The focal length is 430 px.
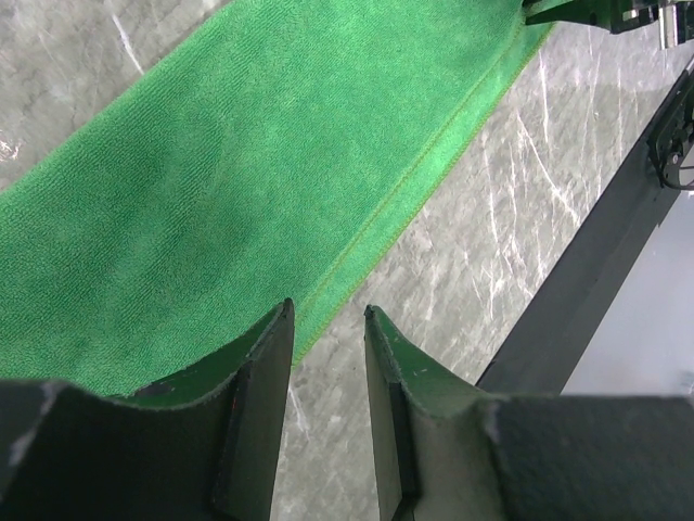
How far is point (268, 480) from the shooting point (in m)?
0.11

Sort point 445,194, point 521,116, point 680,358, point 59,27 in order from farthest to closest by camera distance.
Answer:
point 680,358, point 521,116, point 445,194, point 59,27

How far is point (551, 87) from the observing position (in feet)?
1.12

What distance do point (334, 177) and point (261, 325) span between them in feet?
0.44

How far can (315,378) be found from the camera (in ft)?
0.84

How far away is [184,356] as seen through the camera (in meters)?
0.20

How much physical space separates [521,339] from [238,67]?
1.037 ft

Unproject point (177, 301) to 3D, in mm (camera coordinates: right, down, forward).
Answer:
(-79, 18, 198)

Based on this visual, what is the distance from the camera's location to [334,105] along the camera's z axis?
0.23 metres

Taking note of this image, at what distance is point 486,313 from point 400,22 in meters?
0.22

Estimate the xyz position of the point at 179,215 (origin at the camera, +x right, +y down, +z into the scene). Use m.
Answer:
(-0.076, -0.022, 0.193)

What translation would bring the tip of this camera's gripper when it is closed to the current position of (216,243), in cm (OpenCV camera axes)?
(-5.6, -2.7, 5.5)

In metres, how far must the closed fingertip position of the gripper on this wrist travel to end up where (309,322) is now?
0.10

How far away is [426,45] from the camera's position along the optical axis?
0.26 meters

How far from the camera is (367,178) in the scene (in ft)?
0.81

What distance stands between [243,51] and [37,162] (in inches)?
3.95

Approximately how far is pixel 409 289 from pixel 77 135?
0.20 meters

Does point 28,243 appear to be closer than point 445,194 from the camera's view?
Yes

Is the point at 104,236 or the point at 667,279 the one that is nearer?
the point at 104,236

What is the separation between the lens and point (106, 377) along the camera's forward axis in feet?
0.61

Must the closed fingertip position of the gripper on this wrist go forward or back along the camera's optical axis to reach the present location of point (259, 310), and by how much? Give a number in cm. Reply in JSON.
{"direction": "forward", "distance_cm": 7.3}

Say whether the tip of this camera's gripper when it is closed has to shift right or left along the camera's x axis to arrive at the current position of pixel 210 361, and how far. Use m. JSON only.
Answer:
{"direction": "left", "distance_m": 0.023}

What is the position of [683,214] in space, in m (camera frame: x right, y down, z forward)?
(0.439, -0.063, 0.544)

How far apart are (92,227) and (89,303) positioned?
3.2cm

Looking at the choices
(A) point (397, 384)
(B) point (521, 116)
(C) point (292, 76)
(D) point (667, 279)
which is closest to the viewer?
(A) point (397, 384)

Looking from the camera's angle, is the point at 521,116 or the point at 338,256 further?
the point at 521,116

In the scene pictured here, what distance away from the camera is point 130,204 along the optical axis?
7.13 inches
